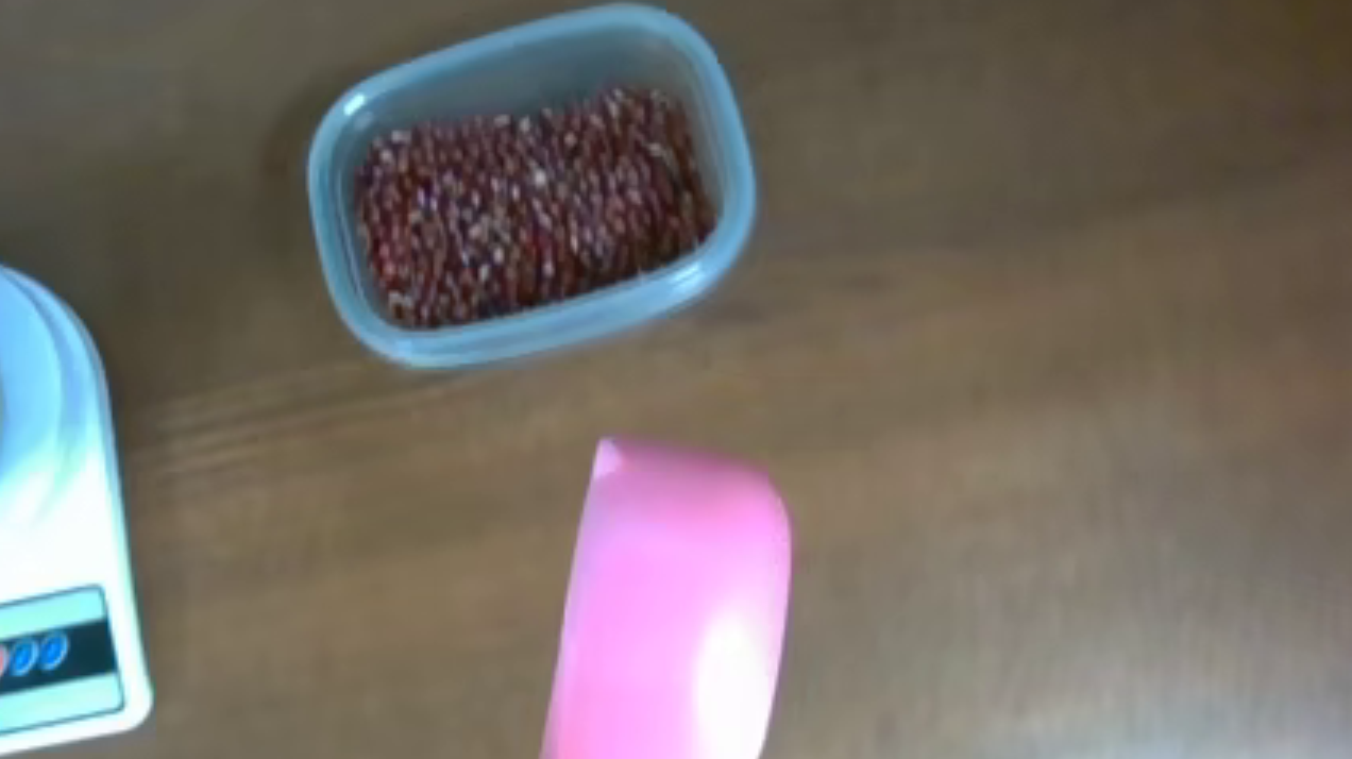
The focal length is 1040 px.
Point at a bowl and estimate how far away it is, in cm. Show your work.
Position in the image: (546, 62)
Edge pixels: (320, 246), (745, 131)
Apparent size = √((745 - 320)² + (246 - 131)²) = 440 px
Actual size ≈ 16.2 cm
Depth = focal length · actual size / apparent size = 1040 · 16.2 / 440 = 38.3 cm
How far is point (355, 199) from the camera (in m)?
0.40
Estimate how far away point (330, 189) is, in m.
0.39
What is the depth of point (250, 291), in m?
0.47
